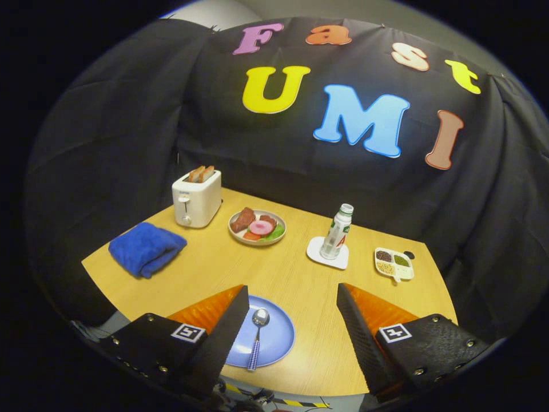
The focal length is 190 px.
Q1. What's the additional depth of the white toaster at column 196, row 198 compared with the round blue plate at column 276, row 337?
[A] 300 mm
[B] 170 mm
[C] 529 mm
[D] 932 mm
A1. [A]

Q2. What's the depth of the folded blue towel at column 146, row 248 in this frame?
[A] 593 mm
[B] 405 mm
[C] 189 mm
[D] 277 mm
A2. [B]

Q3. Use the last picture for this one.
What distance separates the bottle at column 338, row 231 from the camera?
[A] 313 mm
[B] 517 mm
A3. [B]

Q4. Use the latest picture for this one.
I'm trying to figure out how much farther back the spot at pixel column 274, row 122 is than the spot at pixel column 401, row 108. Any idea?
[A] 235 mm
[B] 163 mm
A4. [A]

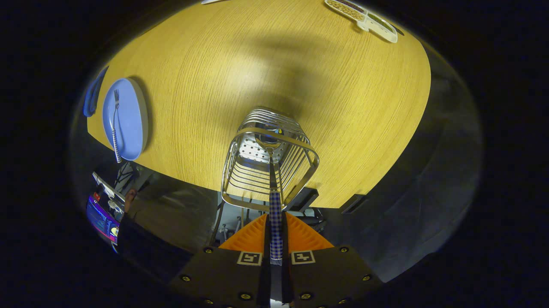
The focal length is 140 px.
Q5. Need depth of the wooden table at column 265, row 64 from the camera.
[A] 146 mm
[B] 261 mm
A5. [A]

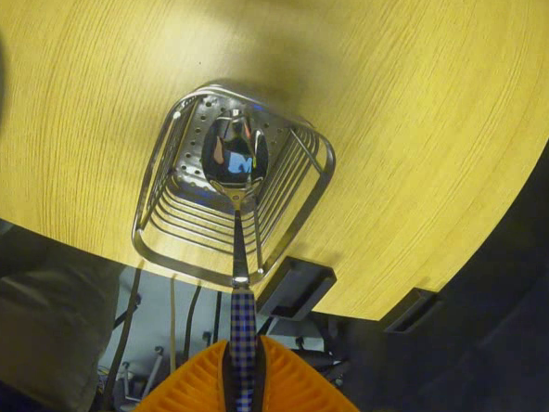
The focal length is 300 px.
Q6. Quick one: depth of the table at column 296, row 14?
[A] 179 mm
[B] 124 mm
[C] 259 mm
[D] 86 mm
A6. [A]

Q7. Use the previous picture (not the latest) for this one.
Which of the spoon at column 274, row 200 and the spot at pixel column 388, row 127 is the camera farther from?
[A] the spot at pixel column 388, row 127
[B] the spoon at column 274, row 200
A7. [A]

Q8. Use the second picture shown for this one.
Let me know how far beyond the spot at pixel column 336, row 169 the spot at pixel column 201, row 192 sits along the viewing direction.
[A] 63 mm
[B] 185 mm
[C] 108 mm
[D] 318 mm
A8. [B]

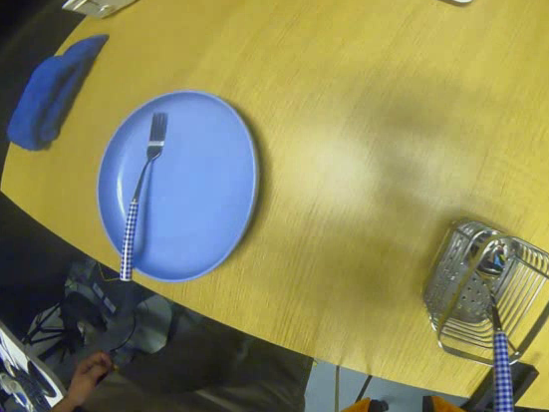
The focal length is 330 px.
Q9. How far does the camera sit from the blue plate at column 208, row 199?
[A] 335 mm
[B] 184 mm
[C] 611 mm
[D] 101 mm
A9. [A]

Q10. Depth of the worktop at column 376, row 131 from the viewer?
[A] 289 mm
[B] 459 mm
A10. [A]

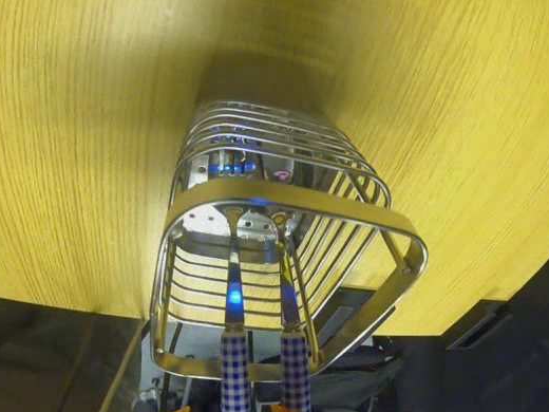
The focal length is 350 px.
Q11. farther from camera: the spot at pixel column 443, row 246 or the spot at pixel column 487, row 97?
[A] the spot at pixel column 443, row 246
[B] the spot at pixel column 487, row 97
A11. [A]

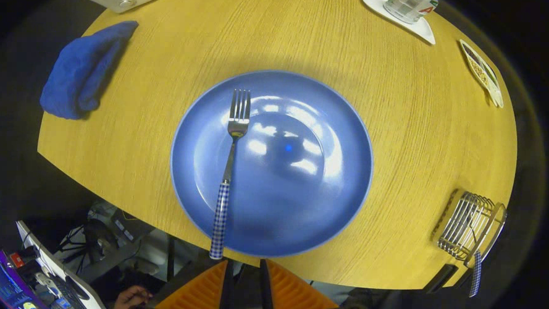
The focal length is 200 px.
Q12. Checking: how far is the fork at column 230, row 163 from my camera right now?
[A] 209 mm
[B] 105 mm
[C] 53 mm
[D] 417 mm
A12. [A]

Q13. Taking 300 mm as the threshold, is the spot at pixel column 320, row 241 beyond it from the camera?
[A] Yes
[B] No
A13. [B]

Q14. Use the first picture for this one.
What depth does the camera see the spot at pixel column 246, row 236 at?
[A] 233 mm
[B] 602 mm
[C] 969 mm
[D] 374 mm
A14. [B]

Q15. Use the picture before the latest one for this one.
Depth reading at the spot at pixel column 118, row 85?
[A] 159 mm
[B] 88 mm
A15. [A]

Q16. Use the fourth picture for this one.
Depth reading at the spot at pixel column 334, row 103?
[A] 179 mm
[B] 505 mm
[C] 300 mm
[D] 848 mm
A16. [C]

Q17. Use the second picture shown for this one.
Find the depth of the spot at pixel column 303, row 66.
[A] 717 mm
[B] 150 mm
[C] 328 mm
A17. [B]

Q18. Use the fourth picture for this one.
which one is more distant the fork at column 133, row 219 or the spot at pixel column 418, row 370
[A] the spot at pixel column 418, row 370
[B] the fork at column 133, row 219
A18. [B]

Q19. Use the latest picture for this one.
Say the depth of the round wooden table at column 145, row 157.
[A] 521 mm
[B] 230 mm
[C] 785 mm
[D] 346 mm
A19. [B]

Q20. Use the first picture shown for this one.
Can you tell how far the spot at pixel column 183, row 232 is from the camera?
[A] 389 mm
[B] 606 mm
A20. [B]

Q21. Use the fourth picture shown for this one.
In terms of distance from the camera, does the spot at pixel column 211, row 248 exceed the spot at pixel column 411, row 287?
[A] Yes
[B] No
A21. [A]

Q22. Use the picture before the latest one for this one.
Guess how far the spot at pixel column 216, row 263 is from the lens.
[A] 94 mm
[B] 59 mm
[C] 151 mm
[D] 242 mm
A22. [D]

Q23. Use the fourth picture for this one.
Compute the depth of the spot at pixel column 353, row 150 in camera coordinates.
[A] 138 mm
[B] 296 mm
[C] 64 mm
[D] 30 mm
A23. [B]

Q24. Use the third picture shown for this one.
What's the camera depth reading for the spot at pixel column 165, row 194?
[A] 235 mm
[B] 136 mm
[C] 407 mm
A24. [A]

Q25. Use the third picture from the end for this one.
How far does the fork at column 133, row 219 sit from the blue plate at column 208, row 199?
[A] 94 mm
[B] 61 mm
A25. [A]

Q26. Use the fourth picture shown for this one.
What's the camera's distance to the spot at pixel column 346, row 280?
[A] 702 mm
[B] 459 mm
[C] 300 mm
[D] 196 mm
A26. [C]

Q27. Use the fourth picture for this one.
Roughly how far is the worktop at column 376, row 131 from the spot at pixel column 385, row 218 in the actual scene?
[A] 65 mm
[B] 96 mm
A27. [B]

